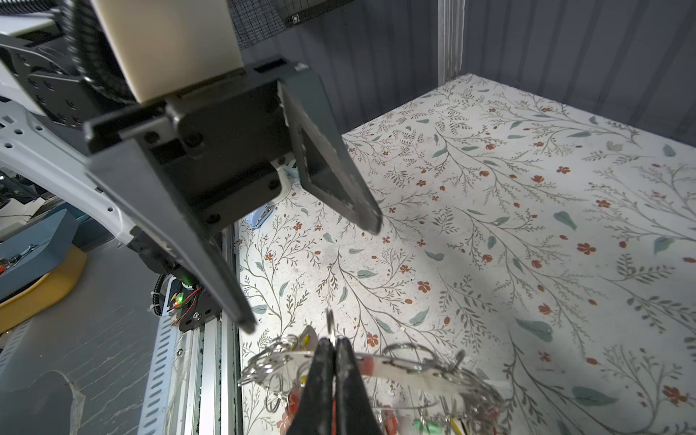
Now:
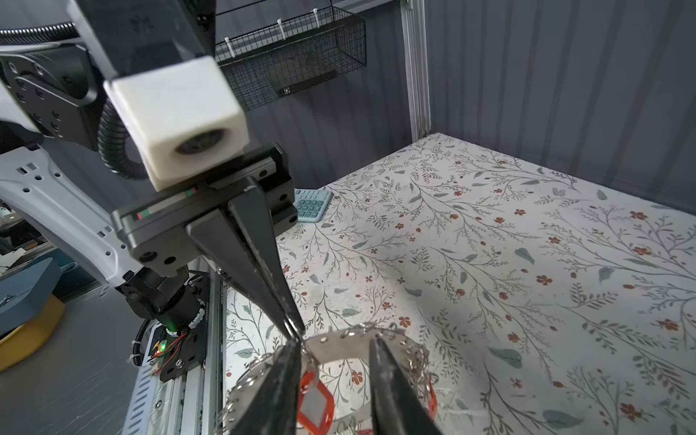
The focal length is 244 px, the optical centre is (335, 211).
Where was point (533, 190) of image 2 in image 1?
[581, 144]
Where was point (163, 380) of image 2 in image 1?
[182, 330]
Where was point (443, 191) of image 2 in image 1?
[473, 144]
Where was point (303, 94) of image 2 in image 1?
[314, 24]
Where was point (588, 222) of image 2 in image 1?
[648, 183]
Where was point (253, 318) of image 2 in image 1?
[266, 275]
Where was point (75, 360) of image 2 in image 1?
[101, 306]
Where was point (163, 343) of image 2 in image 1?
[180, 295]
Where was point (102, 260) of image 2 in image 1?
[104, 215]
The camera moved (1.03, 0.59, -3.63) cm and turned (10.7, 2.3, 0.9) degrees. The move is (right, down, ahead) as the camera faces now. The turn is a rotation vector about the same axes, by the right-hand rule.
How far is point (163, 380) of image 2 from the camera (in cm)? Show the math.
In image 1: (182, 330)
Lens distortion: small, but non-square pixels can throw off triangulation
Depth by eye ≈ 37.9 cm
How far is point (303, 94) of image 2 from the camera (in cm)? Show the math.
In image 1: (314, 24)
Lens distortion: small, but non-square pixels can throw off triangulation
Depth by eye ≈ 66.5 cm
